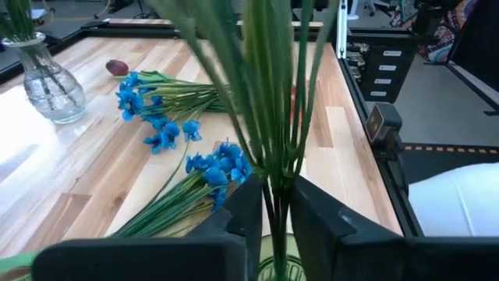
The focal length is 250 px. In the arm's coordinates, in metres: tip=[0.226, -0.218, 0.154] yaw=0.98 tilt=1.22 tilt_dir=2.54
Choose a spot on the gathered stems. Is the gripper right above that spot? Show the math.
Gathered stems: pixel (274, 167)
Going straight down, the gripper lands at: (275, 186)
Error right in the image ≈ -0.002 m
Error up in the image ≈ -0.004 m
Image right, in the arm's axes = (cos(yaw), sin(yaw)) = (cos(0.98), sin(0.98)) = (0.557, 0.830)
Image up, in the arm's axes = (-sin(yaw), cos(yaw)) = (-0.830, 0.557)
Move = error right × image right + error up × image up = -0.002 × (0.557, 0.830) + (-0.004) × (-0.830, 0.557) = (0.002, -0.004) m
Goal = tip + move = (0.226, -0.218) + (0.002, -0.004) = (0.228, -0.222) m
Length of the move = √(0.002² + (-0.004)²) = 0.004 m
Lined up (within 0.02 m)? 0.004 < 0.02, so yes
